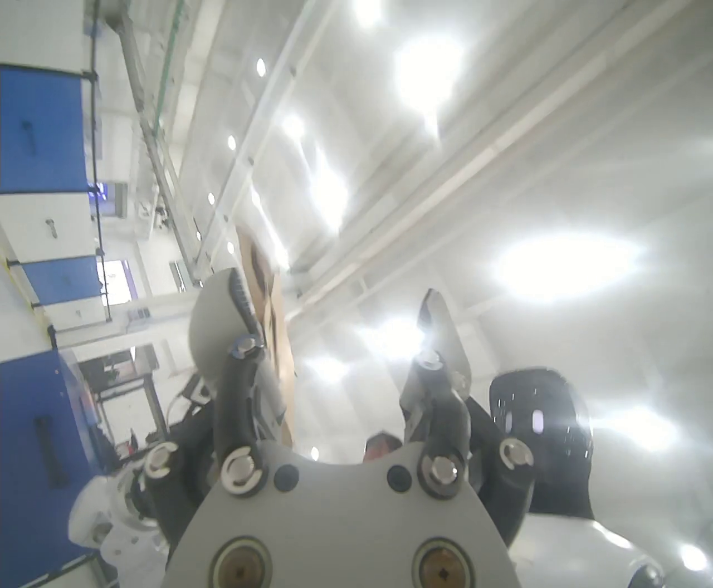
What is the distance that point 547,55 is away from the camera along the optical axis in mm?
2723

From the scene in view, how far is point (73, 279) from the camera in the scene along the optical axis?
12.299 feet

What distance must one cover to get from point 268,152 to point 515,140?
4.00 meters

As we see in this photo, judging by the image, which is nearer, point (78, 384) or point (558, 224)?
point (78, 384)

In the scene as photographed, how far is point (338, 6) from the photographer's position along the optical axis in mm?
3117

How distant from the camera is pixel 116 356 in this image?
17.070ft

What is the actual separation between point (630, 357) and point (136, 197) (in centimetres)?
1000.9

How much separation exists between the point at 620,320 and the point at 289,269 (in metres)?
6.07

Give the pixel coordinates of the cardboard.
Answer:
[268,301]

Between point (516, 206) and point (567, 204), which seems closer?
point (567, 204)

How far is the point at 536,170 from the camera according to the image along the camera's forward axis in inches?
143.17

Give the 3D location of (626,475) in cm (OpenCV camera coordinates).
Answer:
(396.9, 257.3, 333.9)

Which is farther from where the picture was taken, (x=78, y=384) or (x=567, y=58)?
(x=567, y=58)

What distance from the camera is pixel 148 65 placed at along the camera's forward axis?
17.483ft

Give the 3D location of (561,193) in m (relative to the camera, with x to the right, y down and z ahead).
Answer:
(3.010, -1.403, 3.565)

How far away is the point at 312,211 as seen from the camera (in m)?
5.38

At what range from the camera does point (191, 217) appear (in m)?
6.26

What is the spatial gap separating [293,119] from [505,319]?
488.2 centimetres
